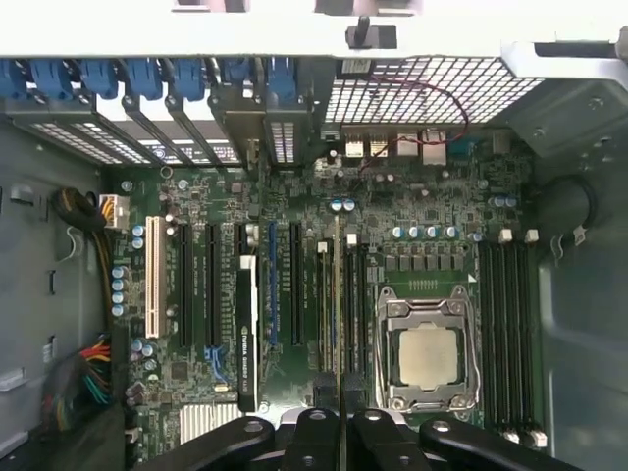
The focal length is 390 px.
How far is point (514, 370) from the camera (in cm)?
29.2
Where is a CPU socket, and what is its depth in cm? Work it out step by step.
Position in the image: (424, 356)
Endpoints: (427, 299), (427, 410)
Apparent span = 410 - 299 = 111 px
True span ≈ 8.2 cm
Distance = focal length × true span / apparent span = 390 × 8.2 / 111 = 28.8 cm
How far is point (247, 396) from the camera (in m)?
0.219
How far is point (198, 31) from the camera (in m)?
0.143
